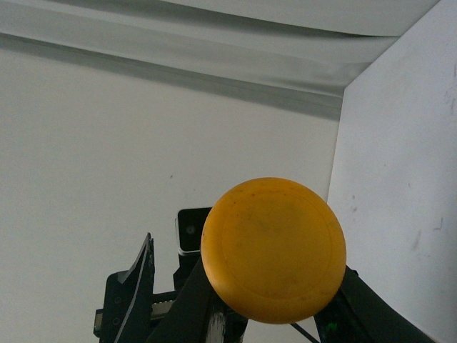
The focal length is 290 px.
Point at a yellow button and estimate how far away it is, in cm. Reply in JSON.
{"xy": [273, 248], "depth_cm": 6.8}
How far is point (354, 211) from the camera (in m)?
0.60
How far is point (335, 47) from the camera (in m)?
0.58
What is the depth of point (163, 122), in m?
0.77
